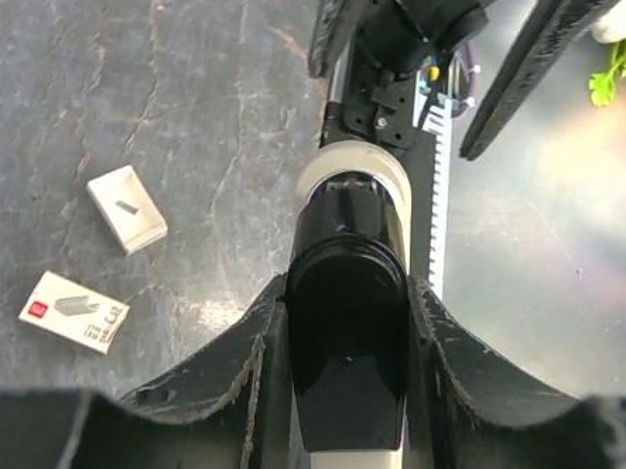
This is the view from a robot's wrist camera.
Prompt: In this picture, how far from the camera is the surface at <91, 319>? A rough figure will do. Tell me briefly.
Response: About 346 mm from the camera.

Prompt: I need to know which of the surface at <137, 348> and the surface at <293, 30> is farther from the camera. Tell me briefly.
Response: The surface at <293, 30> is farther.

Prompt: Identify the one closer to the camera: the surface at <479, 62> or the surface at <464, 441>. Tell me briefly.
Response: That would be the surface at <464, 441>.

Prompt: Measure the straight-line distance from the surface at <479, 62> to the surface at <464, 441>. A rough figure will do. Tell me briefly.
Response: My estimate is 588 mm.

